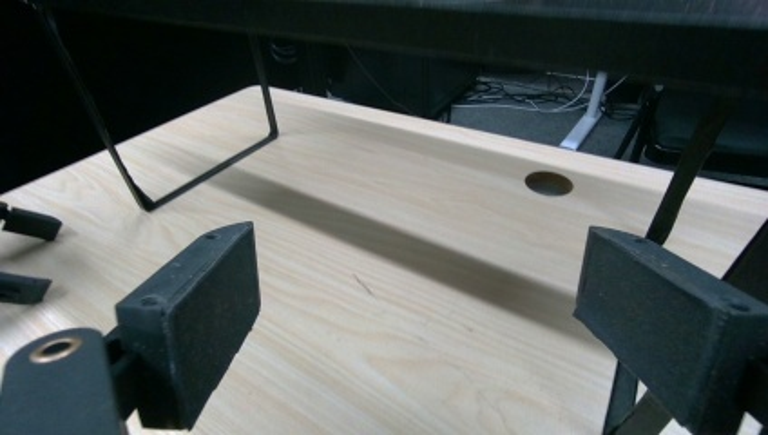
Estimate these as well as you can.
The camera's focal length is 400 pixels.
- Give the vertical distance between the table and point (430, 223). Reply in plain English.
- It's 0mm up.
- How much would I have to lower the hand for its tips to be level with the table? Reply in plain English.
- The drop is 168mm.
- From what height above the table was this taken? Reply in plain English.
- It's 243mm up.
